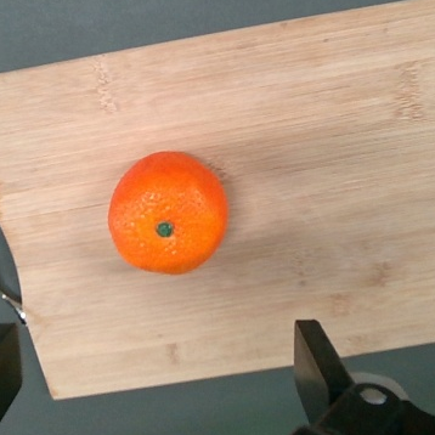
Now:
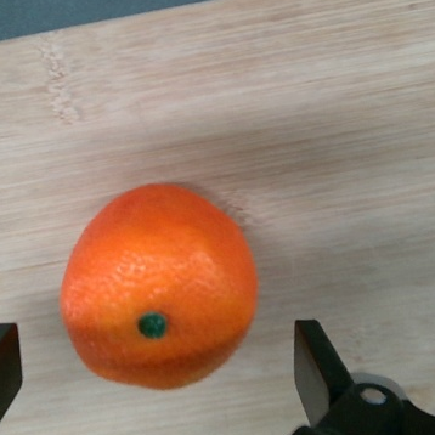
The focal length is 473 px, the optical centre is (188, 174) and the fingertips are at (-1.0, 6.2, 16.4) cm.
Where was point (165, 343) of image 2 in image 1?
[172, 239]
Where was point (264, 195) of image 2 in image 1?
[235, 159]
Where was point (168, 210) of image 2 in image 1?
[174, 163]
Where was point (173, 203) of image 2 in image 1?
[176, 159]
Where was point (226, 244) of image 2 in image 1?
[208, 183]
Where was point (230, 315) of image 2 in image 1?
[210, 223]
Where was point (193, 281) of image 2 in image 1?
[188, 203]
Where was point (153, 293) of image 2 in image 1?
[165, 209]
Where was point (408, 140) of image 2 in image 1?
[327, 124]
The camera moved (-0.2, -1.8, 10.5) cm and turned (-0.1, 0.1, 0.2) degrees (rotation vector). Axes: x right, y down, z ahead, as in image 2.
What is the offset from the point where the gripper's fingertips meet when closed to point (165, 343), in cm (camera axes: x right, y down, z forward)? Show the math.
Same point in image 1: (172, 239)
Lens distortion: small
Corrected for the turn = (172, 239) rotated by (0.1, -0.1, -0.2) degrees = (171, 238)
Disparity in y = 238 - 343 = -105 px
Pixels from centre = 238 - 174 = 64 px
Depth = (focal length * move down - pixels from centre * move ahead) / disparity = (473 * (-1.8) - 64 * 10.5) / (-105) = (-851.4 - 672) / (-105) = -1523.4 / (-105) = 14.5 cm
Right of the camera = (x - centre x) * depth / focal length = (165 - 188) * 14.5 / 473 = -0.7 cm
Down from the camera = (y - centre y) * depth / focal length = (343 - 174) * 14.5 / 473 = 5.2 cm
Offset = (right, down, depth) - fingertips = (-0.7, 5.2, 14.5) - (-1.0, 6.2, 16.4) = (0.3, -1.0, -1.9) cm
Is that point where the fingertips would close? maybe
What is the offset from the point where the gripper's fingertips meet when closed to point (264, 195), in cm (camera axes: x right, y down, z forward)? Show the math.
Same point in image 1: (235, 159)
Lens distortion: small
Corrected for the turn = (235, 159) rotated by (0.1, -0.1, -0.2) degrees = (234, 158)
Disparity in y = 158 - 195 = -37 px
Pixels from centre = 158 - 174 = -16 px
Depth = (focal length * move down - pixels from centre * move ahead) / disparity = (473 * (-1.8) - (-16) * 10.5) / (-37) = (-851.4 - (-168)) / (-37) = -683.4 / (-37) = 18.5 cm
Right of the camera = (x - centre x) * depth / focal length = (264 - 188) * 18.5 / 473 = 3.0 cm
Down from the camera = (y - centre y) * depth / focal length = (195 - 174) * 18.5 / 473 = 0.8 cm
Offset = (right, down, depth) - fingertips = (3.0, 0.8, 18.5) - (-1.0, 6.2, 16.4) = (4.0, -5.4, 2.1) cm
Is that point where the fingertips would close? no
